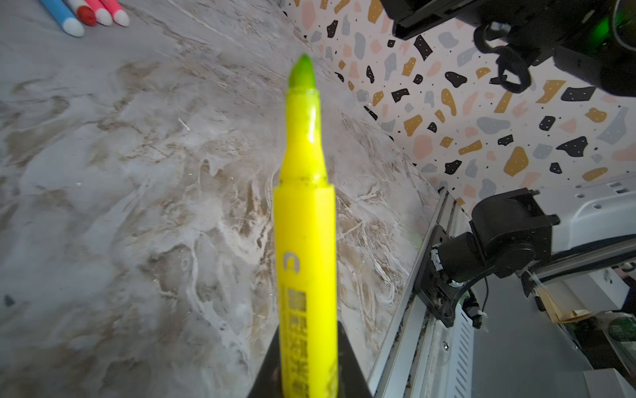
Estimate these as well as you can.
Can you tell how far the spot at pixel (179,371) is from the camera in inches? 5.6
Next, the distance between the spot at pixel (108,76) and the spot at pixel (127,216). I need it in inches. 6.0
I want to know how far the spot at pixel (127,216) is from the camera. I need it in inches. 6.7
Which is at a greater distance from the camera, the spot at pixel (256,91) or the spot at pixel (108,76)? spot at pixel (256,91)
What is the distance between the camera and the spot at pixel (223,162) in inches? 9.7
